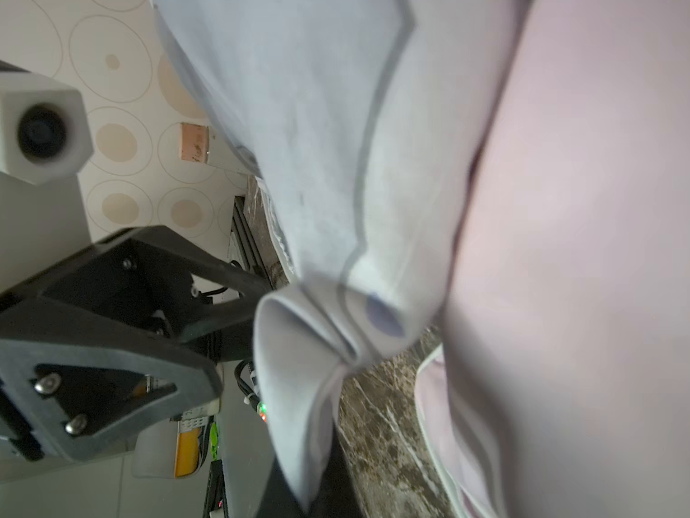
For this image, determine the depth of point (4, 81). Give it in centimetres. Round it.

The camera is 9 centimetres from point (4, 81).

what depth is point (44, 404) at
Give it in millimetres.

It's about 104 millimetres away.

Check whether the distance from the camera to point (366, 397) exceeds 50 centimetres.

no

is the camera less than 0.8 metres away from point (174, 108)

yes

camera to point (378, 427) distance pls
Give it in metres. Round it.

Roughly 0.20 metres.

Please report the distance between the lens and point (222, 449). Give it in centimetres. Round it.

Estimated at 61 centimetres.

